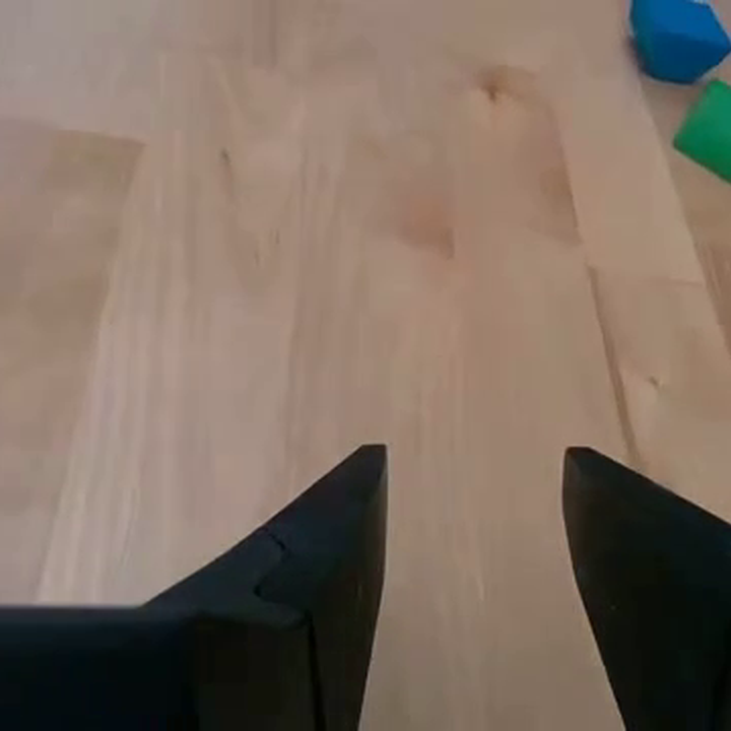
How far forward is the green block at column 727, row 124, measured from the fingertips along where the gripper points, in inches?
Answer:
I'd say 7.0 in.
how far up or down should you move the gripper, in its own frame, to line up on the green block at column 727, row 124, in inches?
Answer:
The gripper should go 2.3 in up.
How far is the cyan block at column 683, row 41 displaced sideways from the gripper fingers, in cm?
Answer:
Best guess: 10.1 cm to the right.
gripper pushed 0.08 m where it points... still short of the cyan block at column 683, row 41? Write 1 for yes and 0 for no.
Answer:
1
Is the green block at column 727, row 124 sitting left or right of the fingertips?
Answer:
Right for the green block at column 727, row 124.
